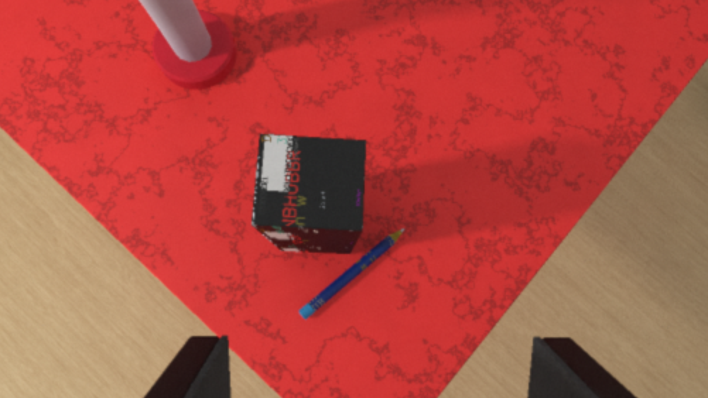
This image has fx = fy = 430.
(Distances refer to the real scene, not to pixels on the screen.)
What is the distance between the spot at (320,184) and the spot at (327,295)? about 183 millimetres
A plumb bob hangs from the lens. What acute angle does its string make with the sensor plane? about 77 deg
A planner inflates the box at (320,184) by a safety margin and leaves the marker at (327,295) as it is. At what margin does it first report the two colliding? about 10 millimetres
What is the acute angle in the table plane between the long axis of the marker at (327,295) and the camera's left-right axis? about 40 deg
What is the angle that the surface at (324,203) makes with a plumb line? about 90 deg
